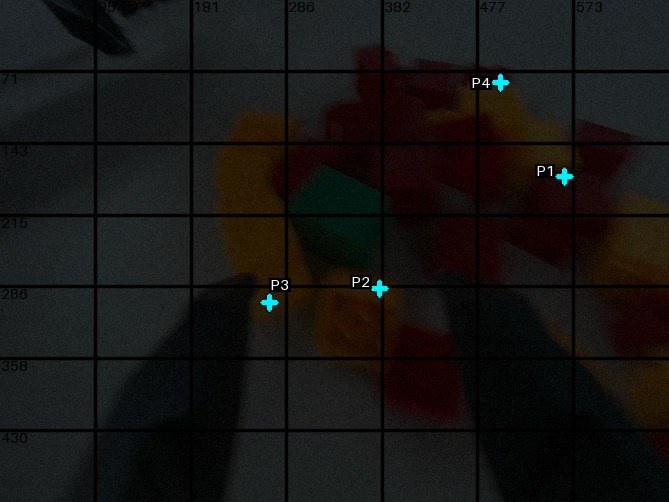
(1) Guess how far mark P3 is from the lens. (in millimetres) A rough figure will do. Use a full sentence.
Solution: Along the camera's viewing axis, mark P3 is 165 mm out.
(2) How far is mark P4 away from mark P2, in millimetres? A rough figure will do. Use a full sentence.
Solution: The 3D distance between mark P4 and mark P2 comes to 162 mm.
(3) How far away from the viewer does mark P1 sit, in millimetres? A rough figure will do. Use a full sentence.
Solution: Measured from the camera, mark P1 is 191 mm away.
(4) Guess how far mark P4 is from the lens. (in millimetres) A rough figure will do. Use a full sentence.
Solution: Mark P4 sits 242 mm from the camera.
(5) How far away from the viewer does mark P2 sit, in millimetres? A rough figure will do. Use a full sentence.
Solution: Relative to the camera, mark P2 sits at a depth of 161 mm.
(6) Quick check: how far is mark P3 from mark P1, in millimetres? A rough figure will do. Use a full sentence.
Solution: A string stretched from mark P3 to mark P1 would measure 147 mm.
